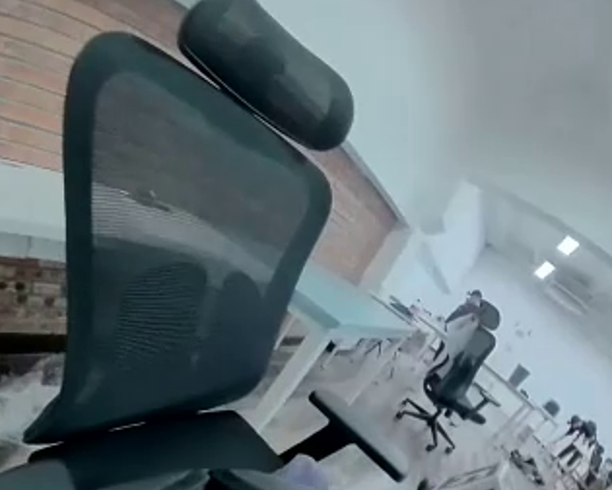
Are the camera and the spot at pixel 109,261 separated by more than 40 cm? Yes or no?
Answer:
no
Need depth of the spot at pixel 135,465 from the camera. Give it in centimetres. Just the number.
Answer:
32.3
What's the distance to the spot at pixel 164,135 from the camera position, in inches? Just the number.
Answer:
12.9
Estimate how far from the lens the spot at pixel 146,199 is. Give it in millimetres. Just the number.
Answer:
319
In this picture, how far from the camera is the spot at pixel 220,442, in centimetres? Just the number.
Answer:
49.0
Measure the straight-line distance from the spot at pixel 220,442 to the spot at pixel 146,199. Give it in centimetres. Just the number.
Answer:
49.2
